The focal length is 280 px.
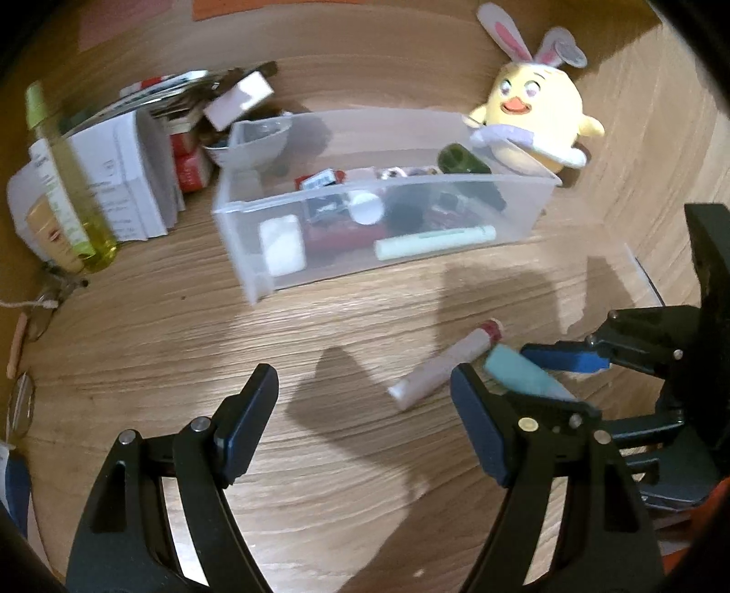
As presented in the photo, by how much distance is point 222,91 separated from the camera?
193 mm

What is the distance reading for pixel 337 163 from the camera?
281mm

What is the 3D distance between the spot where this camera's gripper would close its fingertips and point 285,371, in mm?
51

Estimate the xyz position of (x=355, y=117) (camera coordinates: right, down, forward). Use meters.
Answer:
(-0.009, -0.178, 0.243)

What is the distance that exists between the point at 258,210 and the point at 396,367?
114mm

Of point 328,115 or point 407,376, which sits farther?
point 328,115

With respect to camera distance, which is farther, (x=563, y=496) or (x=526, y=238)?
(x=526, y=238)

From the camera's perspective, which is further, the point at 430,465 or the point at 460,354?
the point at 460,354

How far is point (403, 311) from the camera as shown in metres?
0.183

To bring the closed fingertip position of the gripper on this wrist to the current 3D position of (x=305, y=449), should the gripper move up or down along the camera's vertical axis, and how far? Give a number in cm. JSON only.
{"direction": "down", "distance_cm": 4.5}

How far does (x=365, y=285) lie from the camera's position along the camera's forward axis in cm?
19.6

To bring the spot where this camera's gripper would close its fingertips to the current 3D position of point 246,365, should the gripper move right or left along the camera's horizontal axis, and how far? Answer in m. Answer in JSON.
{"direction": "left", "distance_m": 0.070}

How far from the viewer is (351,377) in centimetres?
15.3

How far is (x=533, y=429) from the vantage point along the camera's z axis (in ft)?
0.215

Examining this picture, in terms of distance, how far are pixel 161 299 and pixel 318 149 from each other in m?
0.207

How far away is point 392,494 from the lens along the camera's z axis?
11.3cm

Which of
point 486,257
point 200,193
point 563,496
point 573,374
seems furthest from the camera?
point 200,193

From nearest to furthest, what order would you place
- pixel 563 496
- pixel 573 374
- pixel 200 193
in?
pixel 563 496
pixel 573 374
pixel 200 193

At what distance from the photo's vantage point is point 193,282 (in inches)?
7.48

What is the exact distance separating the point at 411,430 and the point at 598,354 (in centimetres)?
11.6

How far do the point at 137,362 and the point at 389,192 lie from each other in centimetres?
20.1

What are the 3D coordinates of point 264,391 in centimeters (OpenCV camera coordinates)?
(-3.7, 3.6, 9.5)

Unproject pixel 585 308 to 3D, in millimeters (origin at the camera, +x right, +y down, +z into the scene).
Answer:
(196, 12, 192)

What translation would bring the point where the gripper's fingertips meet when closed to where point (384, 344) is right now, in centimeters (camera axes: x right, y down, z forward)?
(1.2, -0.5, 3.7)

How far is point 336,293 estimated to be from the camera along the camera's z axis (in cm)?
19.0

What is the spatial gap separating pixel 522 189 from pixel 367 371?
6.80 inches

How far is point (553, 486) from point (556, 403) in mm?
59
